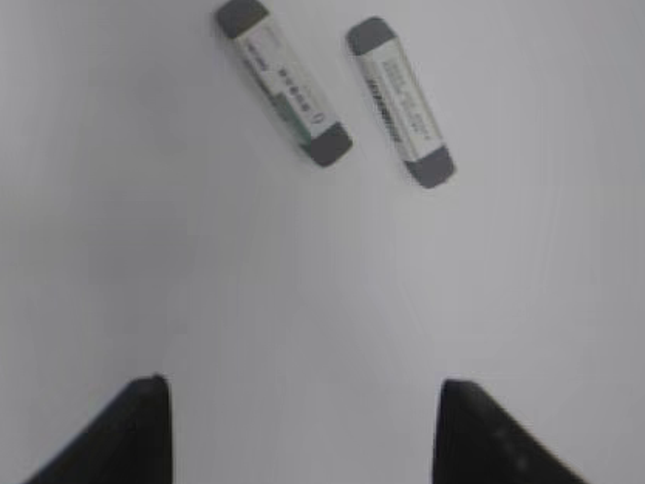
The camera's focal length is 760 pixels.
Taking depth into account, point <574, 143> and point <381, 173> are 88 mm apart.
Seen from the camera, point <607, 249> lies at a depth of 339 mm.
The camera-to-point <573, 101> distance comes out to 317 mm.
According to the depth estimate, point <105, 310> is 263 mm from the camera.
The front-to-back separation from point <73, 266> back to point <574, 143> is 66 mm.
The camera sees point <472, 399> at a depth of 110 mm.
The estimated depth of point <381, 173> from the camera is 292 mm.
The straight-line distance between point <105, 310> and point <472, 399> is 181 mm.
